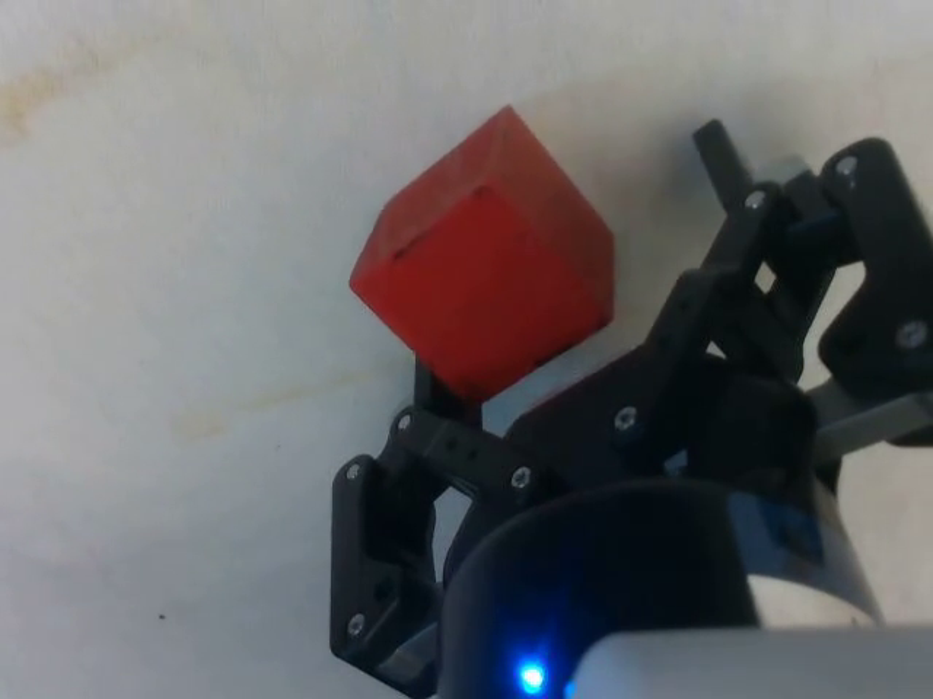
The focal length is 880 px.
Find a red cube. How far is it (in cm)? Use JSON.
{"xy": [483, 275], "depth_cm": 21.6}
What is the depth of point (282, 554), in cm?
36.0
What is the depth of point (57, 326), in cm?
30.7
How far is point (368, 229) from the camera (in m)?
0.268
